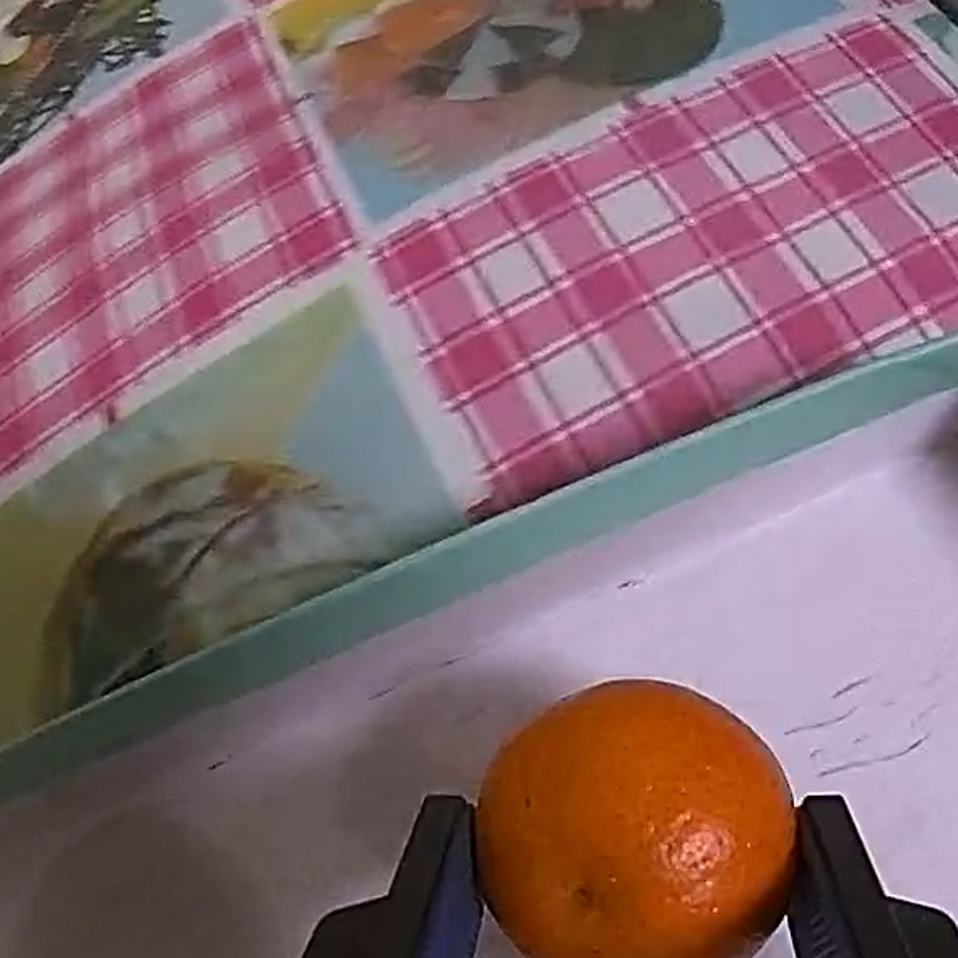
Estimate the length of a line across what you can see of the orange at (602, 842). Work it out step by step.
Actual size ≈ 3.7 cm
Opposite edges: (476, 842), (796, 842)
Size in pixels = 796 - 476 = 320 px
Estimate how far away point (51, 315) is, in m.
0.20
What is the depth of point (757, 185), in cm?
17.9
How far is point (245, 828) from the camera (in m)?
0.16
